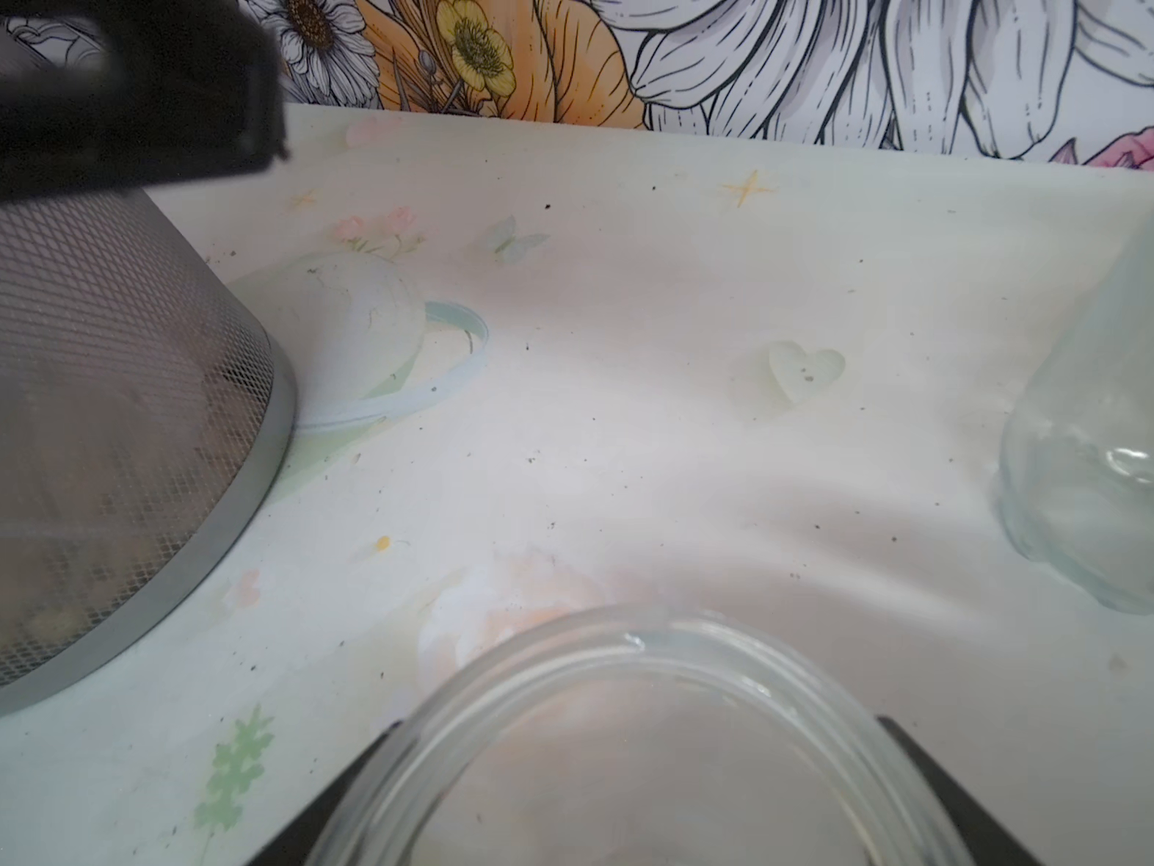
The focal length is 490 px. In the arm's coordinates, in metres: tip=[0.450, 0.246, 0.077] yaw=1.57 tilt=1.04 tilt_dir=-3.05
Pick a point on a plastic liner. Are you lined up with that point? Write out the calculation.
Plastic liner: pixel (86, 419)
Spot straight below the gripper: (678, 765)
Offset right in the picture: about -0.193 m
Offset up in the picture: about 0.092 m
Picture right, in the arm's axes = (cos(yaw), sin(yaw)) = (cos(1.57), sin(1.57)) = (0.001, 1.000)
Picture up, in the arm's axes = (-sin(yaw), cos(yaw)) = (-1.000, 0.001)
Move = offset right * picture right + offset up * picture up = -0.193 * (0.001, 1.000) + 0.092 * (-1.000, 0.001) = (-0.092, -0.193) m
Goal = tip + move = (0.450, 0.246) + (-0.092, -0.193) = (0.358, 0.053) m
Distance to move = sqrt((-0.092)^2 + (-0.193)^2) = 0.214 m
Lined up (within 0.02 m)? 0.214 >= 0.02, so no
